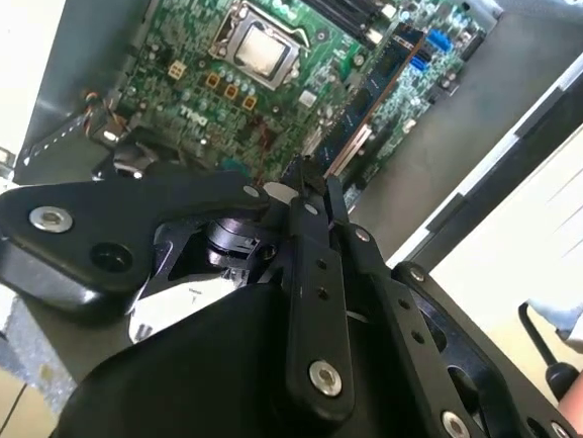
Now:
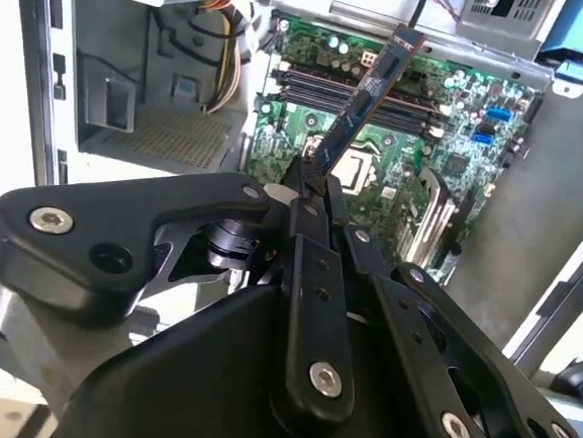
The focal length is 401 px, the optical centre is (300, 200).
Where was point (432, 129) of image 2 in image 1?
[371, 32]
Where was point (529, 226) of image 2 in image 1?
[439, 157]
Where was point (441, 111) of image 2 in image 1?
[384, 12]
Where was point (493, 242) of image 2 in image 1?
[399, 176]
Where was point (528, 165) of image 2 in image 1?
[453, 104]
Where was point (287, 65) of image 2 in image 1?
out of view
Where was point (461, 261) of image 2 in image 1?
[363, 198]
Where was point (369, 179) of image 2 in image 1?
[290, 75]
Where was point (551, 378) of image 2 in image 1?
hidden
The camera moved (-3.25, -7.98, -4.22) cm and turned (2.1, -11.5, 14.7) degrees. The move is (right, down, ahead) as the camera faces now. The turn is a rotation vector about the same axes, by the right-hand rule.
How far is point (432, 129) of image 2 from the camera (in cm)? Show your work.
Same point in image 1: (371, 32)
Lens distortion: small
Without the rotation = (371, 32) rotated by (-2.1, 11.5, -14.7) degrees = (410, 18)
Parallax in y = 18 - 129 = -111 px
Pixels from centre = 18 - 200 = -182 px
Depth = (focal length · move down - pixels from centre · move ahead) / parallax = (401 · (-7.98) - (-182) · (-4.22)) / (-111) = (-3199.98 - 768.04) / (-111) = -3968.02 / (-111) = 35.7 cm
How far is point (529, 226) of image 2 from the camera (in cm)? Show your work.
Same point in image 1: (439, 157)
Lens distortion: small
Without the rotation = (439, 157) rotated by (-2.1, 11.5, -14.7) degrees = (520, 121)
Parallax in y = 121 - 226 = -105 px
Pixels from centre = 121 - 200 = -79 px
Depth = (focal length · move down - pixels from centre · move ahead) / parallax = (401 · (-7.98) - (-79) · (-4.22)) / (-105) = (-3199.98 - 333.38) / (-105) = -3533.36 / (-105) = 33.7 cm
